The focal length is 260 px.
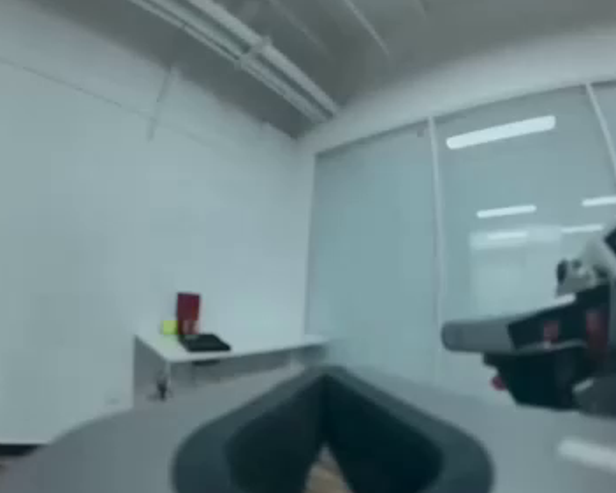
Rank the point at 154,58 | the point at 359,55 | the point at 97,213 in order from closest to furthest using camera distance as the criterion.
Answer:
1. the point at 97,213
2. the point at 154,58
3. the point at 359,55

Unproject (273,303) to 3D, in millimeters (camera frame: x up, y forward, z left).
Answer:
(-504, 2304, 302)

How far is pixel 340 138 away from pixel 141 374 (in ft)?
7.74

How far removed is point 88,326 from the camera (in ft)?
4.08

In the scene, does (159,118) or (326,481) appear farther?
(159,118)

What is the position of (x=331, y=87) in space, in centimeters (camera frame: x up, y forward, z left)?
(163.7, 245.6, -23.4)

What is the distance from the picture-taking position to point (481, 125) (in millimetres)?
1480

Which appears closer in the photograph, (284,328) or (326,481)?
(326,481)

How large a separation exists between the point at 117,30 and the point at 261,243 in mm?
1984

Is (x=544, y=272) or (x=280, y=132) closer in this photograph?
(x=544, y=272)

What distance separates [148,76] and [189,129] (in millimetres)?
486

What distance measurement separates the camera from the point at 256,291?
2.17 m

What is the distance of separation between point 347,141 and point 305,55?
4.203 ft

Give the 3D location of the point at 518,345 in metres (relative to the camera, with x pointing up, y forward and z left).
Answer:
(-0.070, 0.147, -0.143)

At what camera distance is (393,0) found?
1854mm

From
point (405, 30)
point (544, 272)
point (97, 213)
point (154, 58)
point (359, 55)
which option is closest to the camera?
point (544, 272)

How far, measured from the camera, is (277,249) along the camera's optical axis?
2.38m

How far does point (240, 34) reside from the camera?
1.47 m

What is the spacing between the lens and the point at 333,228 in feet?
6.99

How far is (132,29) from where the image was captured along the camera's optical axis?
1.39 m

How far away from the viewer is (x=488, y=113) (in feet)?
4.77

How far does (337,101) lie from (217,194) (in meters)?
1.47

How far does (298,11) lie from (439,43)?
52.14 inches
